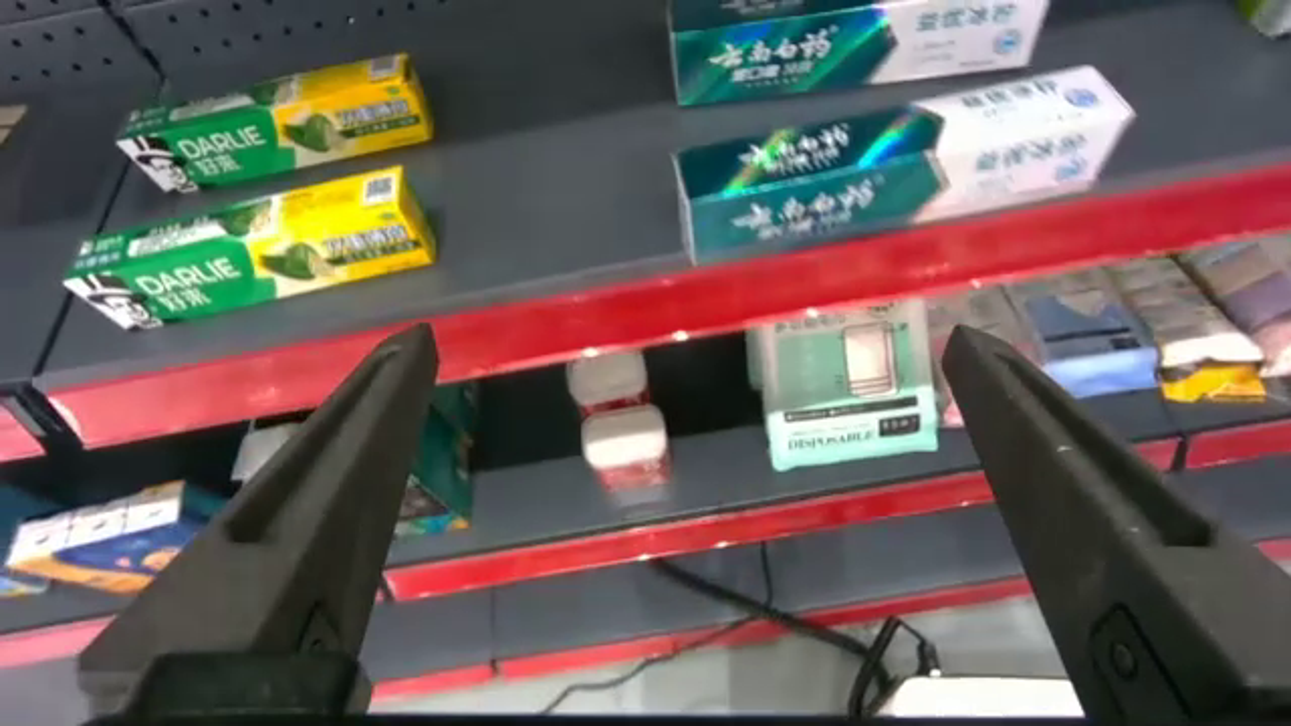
- Find the true width of the toothpaste box at (993,148). (Unit: millimeters) Digits only.
= 56
- How long is the toothpaste box at (993,148), measured along its longest visible side? (Unit: millimeters) Digits only.
= 216
- How far away does the toothpaste box at (993,148) sit from the point where this was shot? (Unit: millimeters) Digits only.
= 308
